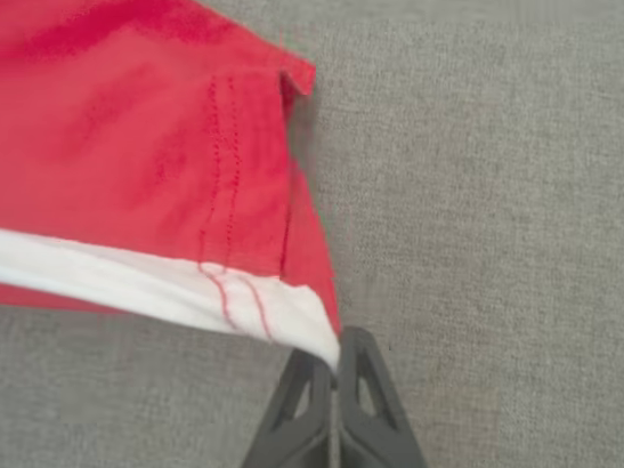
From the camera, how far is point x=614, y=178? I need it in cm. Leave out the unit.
19.4
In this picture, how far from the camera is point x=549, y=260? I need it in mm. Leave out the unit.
182
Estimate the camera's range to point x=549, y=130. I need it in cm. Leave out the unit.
20.5
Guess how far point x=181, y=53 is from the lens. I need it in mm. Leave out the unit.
230
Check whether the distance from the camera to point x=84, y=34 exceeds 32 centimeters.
Nope.
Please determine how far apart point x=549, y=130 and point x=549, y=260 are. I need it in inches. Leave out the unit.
2.1
